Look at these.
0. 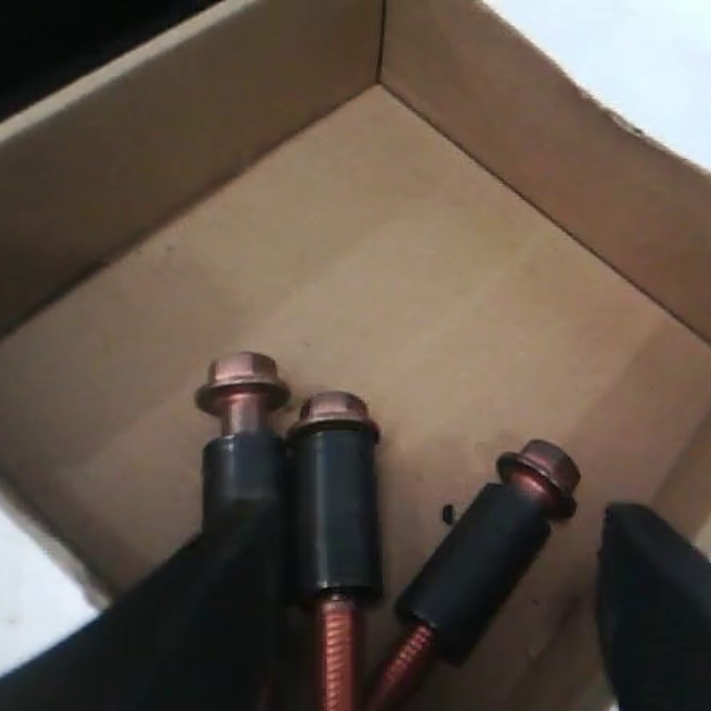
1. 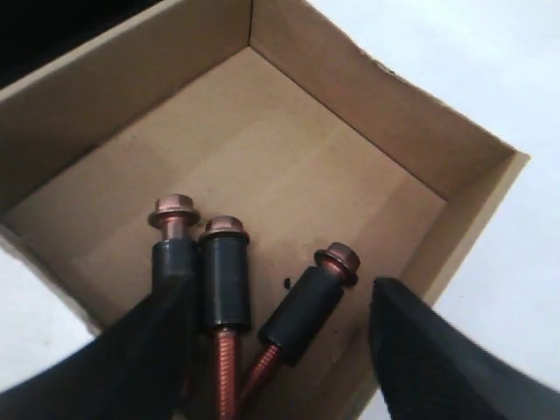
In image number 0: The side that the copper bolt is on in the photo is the left.
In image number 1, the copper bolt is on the left.
